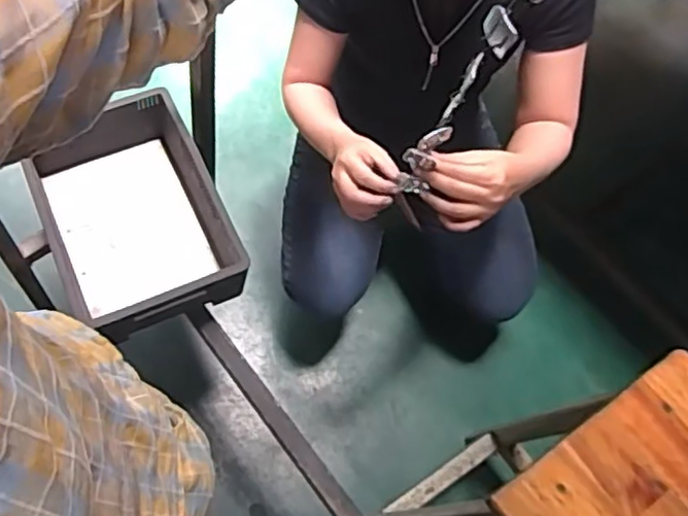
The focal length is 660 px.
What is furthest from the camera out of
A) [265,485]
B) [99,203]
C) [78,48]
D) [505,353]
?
[505,353]

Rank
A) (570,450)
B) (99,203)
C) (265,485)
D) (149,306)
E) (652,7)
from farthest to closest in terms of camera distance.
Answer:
1. (652,7)
2. (265,485)
3. (99,203)
4. (149,306)
5. (570,450)

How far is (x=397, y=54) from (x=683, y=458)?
600mm

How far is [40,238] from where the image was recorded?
97.2 cm

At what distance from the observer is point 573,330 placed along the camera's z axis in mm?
1435

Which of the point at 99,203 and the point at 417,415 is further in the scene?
the point at 417,415

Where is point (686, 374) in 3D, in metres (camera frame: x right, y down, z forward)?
(0.345, 0.119, 0.769)

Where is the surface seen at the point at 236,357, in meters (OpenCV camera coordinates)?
(-0.162, 0.147, 0.970)

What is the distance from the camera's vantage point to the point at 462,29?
2.991 ft

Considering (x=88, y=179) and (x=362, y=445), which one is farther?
(x=362, y=445)

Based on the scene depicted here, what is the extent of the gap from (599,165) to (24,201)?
126.7 cm

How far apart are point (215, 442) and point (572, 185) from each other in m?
0.910

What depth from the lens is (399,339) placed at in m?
1.412

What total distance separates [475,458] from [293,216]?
513 mm

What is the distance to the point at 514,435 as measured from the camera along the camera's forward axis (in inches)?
46.68

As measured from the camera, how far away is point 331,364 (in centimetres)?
134.4

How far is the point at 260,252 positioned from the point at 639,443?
86.1 cm

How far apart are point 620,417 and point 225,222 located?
1.762 feet

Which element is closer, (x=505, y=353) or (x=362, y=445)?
(x=362, y=445)

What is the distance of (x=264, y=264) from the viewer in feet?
4.610

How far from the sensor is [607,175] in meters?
1.543

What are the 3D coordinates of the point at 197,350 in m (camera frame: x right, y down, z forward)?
(-0.291, 0.182, 1.276)

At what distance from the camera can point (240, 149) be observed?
59.13 inches
